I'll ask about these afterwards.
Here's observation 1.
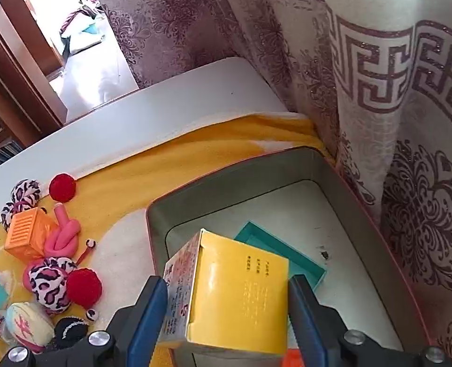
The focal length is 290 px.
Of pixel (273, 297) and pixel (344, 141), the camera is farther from pixel (344, 141).
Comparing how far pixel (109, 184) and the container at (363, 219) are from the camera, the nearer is the container at (363, 219).
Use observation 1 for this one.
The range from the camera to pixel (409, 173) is 19.4 cm.
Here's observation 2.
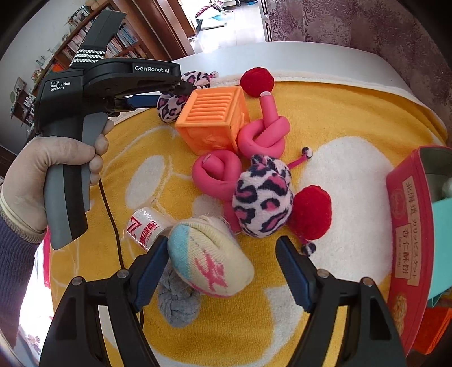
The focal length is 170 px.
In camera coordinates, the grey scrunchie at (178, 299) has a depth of 11.3 cm.
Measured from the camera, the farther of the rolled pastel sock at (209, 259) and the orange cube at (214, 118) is the orange cube.
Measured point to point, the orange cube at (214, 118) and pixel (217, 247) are 10.2 cm apart.
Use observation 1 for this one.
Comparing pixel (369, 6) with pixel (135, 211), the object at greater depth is pixel (135, 211).
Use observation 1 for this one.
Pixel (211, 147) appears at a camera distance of 35.9 cm.
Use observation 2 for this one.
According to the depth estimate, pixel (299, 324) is 10.7 cm from the camera.
